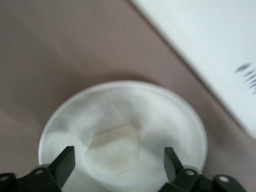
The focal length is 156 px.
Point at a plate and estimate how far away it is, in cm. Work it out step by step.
Location: (160, 116)
Edges: (41, 136), (206, 136)
Apparent size = 206 - 41 = 165 px
Real size ≈ 19.5 cm
Distance from the camera = focal length · real size / apparent size = 156 · 19.5 / 165 = 18.4 cm
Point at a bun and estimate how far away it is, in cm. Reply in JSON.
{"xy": [113, 149], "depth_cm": 17.6}
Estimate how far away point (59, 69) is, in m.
0.17
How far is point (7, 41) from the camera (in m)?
0.15
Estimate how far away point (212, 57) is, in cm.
17.1
